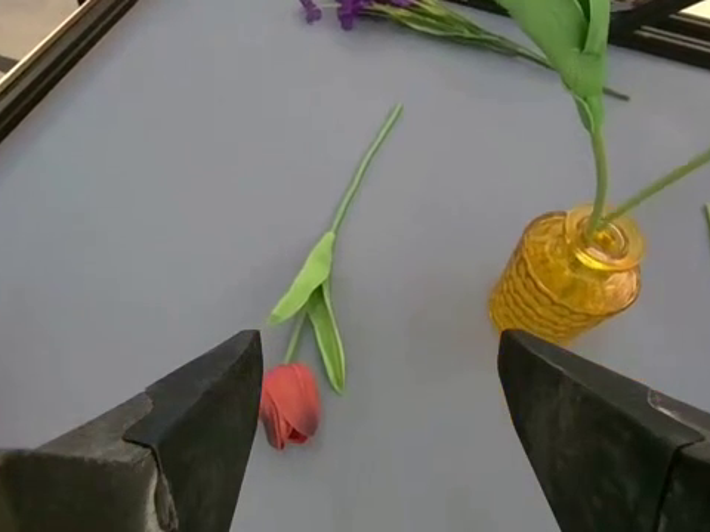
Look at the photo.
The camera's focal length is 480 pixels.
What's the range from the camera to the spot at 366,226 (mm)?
377
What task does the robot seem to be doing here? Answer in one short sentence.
It seems to be arranging flowers in a vase.
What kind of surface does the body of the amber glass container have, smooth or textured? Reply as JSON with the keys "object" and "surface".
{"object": "amber glass container", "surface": "textured"}
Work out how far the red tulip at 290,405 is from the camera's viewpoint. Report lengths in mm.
265
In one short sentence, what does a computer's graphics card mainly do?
It processes and produces the images shown on the screen.
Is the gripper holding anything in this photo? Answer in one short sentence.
No, its jaws are open and nothing is held between them.
